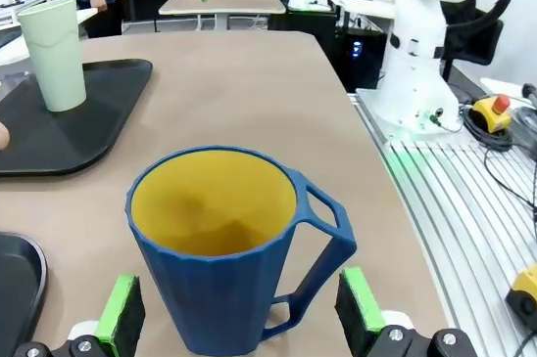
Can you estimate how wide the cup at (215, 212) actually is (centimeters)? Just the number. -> 9.5
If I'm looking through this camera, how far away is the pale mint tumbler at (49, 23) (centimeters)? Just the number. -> 39.1
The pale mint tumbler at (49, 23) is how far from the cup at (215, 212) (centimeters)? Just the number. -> 37.9
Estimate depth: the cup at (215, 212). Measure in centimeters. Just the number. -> 20.5
